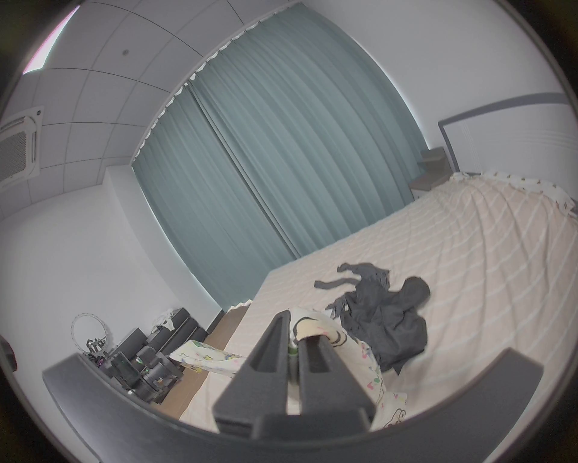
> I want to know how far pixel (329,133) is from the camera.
Approx. 1.23 metres.
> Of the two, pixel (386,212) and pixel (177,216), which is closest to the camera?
Pixel (386,212).
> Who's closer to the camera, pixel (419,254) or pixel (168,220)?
Pixel (419,254).
